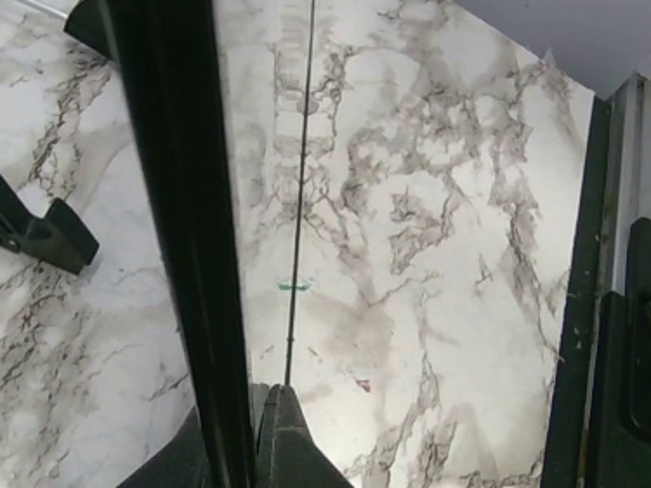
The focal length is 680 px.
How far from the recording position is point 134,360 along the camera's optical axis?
0.968ft

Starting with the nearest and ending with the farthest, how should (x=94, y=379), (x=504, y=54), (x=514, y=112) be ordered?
(x=94, y=379)
(x=514, y=112)
(x=504, y=54)

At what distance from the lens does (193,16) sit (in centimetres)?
4.7

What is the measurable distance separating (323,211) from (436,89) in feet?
0.600

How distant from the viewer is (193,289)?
2.44 inches

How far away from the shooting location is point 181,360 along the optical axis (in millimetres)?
305

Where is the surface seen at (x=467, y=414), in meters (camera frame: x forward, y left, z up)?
(0.359, -0.075, -0.091)

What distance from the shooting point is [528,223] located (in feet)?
1.590

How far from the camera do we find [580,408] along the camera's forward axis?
40.2cm

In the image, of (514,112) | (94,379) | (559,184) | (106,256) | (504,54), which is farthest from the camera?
(504,54)

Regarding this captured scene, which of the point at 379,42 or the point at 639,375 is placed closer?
the point at 639,375

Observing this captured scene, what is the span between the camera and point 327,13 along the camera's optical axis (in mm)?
535

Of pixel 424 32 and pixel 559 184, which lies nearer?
pixel 559 184

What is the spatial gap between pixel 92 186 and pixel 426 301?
0.194 m

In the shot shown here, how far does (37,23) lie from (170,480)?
1.236ft

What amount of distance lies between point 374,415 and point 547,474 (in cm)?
10.6

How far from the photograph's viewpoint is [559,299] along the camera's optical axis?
0.450m

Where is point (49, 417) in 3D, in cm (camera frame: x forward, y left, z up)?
(26.4, 11.3, -7.0)

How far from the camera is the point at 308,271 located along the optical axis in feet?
1.219

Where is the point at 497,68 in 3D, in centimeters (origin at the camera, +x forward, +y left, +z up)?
(59.5, -14.2, 14.4)

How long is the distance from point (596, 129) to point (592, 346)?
0.791ft

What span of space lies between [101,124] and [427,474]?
25.1 cm

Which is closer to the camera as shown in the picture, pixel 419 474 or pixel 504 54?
pixel 419 474
